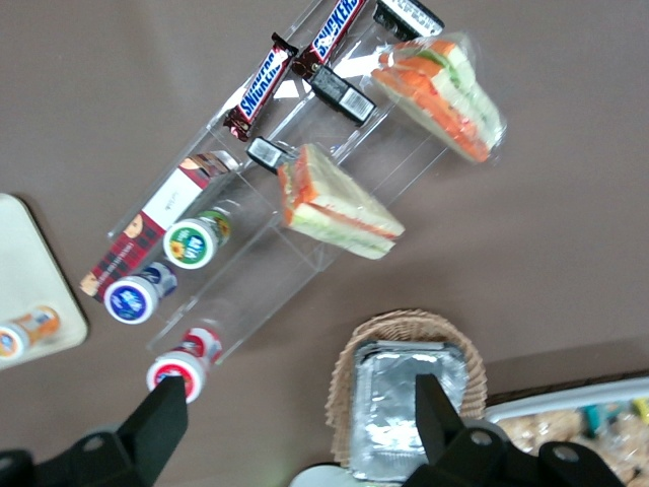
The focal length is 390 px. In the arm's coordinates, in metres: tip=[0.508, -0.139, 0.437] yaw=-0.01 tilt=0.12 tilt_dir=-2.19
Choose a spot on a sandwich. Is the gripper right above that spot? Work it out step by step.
Sandwich: at (441, 87)
Going straight down, the gripper lands at: (336, 244)
Error right in the picture: about 0.090 m
Error up in the picture: about 0.137 m
Picture right, in the arm's axes = (cos(yaw), sin(yaw)) = (cos(-0.01), sin(-0.01)) = (1.000, -0.010)
Picture up, in the arm's axes = (-sin(yaw), cos(yaw)) = (0.010, 1.000)
Move = error right * picture right + error up * picture up = 0.090 * (1.000, -0.010) + 0.137 * (0.010, 1.000) = (0.091, 0.136) m
New position = tip + move = (0.508, -0.139) + (0.091, 0.136) = (0.599, -0.003) m
Length of the move = sqrt(0.091^2 + 0.136^2) = 0.164 m
Lined up (within 0.02 m)? 0.164 >= 0.02, so no
